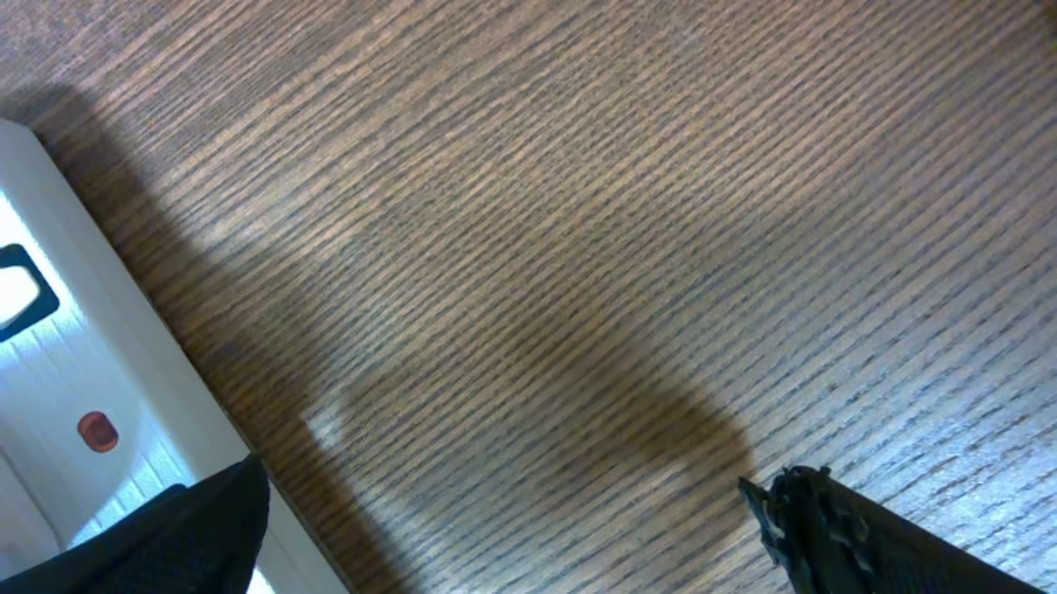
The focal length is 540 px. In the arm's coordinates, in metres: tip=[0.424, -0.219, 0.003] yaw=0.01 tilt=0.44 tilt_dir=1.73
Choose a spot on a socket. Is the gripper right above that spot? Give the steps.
Socket: pixel (75, 419)
Where the gripper would land: (527, 467)
Gap right in the picture ≈ -0.079 m
Gap up in the picture ≈ 0.013 m
Picture right, in the arm's axes = (cos(yaw), sin(yaw)) = (cos(0.01), sin(0.01)) = (1.000, 0.010)
Picture up, in the arm's axes = (-sin(yaw), cos(yaw)) = (-0.010, 1.000)
Move = gap right × picture right + gap up × picture up = -0.079 × (1.000, 0.010) + 0.013 × (-0.010, 1.000) = (-0.079, 0.012) m
New position = tip + move = (0.424, -0.219) + (-0.079, 0.012) = (0.345, -0.207) m
Distance to move = √((-0.079)² + 0.012²) = 0.080 m
Lined up (within 0.02 m)? 0.080 ≥ 0.02, so no
